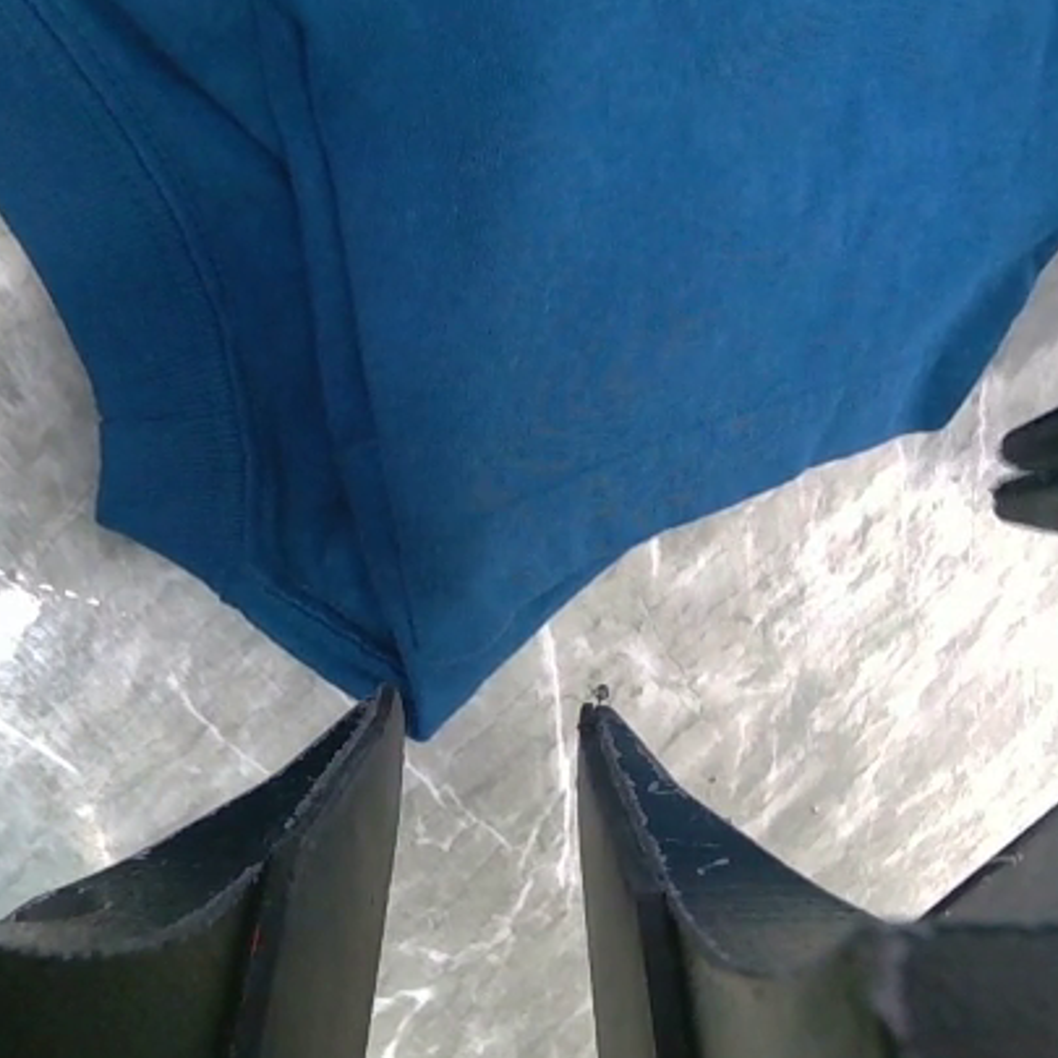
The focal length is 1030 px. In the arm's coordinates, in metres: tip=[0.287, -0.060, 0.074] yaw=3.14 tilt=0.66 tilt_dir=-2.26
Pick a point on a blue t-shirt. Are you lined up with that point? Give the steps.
Blue t-shirt: pixel (461, 280)
Spot straight below the gripper: (383, 607)
Gap right in the image ≈ 0.015 m
Gap up in the image ≈ 0.058 m
Image right, in the arm's axes = (cos(yaw), sin(yaw)) = (cos(3.14), sin(3.14)) = (-1.000, 0.002)
Image up, in the arm's axes = (-sin(yaw), cos(yaw)) = (-0.002, -1.000)
Move = gap right × image right + gap up × image up = 0.015 × (-1.000, 0.002) + 0.058 × (-0.002, -1.000) = (-0.015, -0.058) m
Goal = tip + move = (0.287, -0.060) + (-0.015, -0.058) = (0.272, -0.118) m
Distance to move = √((-0.015)² + (-0.058)²) = 0.060 m
Lined up (within 0.02 m)? 0.060 ≥ 0.02, so no
